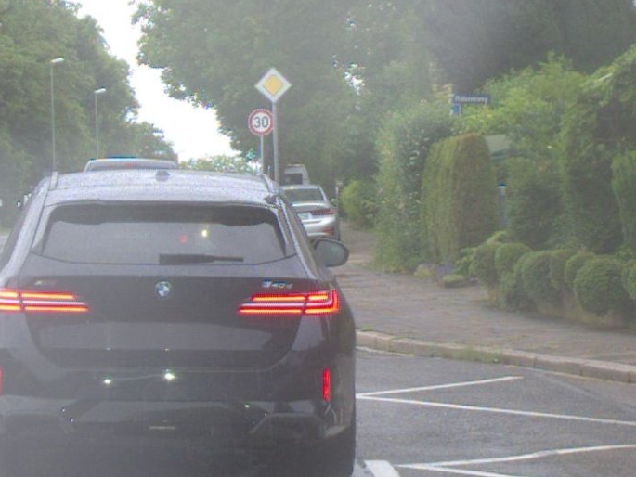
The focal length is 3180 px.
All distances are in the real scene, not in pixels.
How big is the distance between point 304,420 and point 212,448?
43cm

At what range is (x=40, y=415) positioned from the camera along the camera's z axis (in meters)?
14.2

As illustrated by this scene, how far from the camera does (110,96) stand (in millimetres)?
14166

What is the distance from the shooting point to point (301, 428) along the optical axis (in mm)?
14218

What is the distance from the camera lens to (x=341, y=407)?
14.2m

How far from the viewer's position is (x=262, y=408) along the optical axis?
14.2 metres

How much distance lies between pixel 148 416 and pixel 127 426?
11 centimetres

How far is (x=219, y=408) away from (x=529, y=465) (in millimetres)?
3039

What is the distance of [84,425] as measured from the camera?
14.1m

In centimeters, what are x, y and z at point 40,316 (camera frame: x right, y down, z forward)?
(-124, 35, 1413)

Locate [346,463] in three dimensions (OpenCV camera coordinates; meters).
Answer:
(0.13, 1.01, 14.32)

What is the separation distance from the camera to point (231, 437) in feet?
46.3

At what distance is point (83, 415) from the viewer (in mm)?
14128

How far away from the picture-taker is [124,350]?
46.4 feet

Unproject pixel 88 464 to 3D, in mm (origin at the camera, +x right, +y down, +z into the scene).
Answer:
(-1018, 998, 14125)
